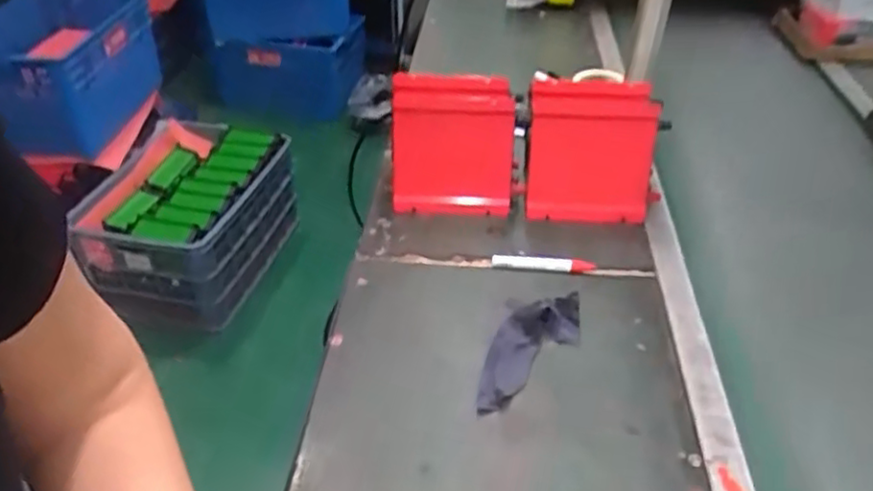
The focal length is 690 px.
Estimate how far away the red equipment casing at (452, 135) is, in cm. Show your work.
Edges: (452, 75), (452, 213)
Physical size: about 19.8 cm
Size in pixels = 213 - 75 = 138 px
Depth = focal length * physical size / size in pixels = 690 * 19.8 / 138 = 99.0 cm
